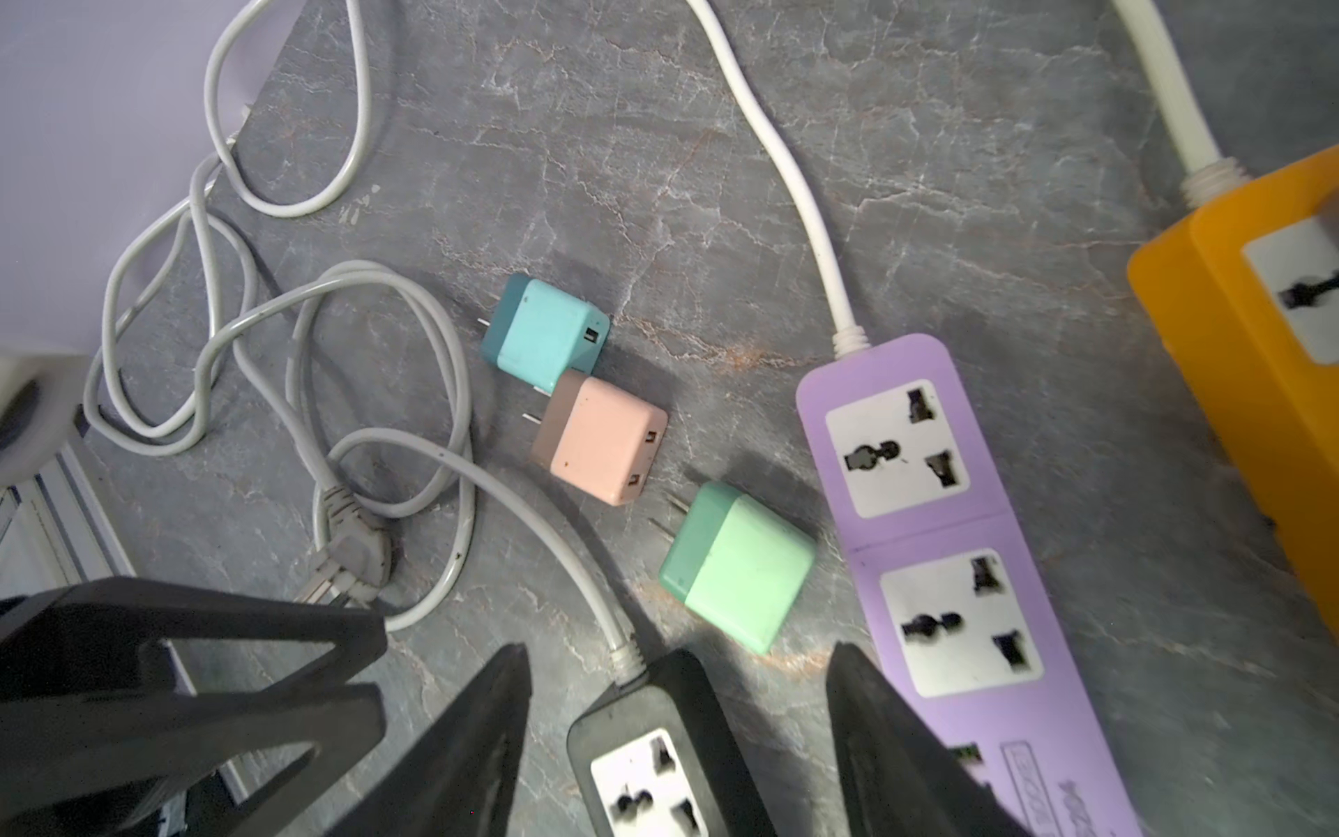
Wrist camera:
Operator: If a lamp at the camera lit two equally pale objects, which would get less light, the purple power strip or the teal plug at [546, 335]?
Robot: The teal plug.
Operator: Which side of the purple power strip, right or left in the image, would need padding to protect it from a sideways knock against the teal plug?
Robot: Left.
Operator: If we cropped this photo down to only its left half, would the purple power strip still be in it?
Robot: No.
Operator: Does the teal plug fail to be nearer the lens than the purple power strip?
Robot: Yes.
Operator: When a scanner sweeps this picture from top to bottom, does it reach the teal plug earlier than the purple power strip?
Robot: Yes.
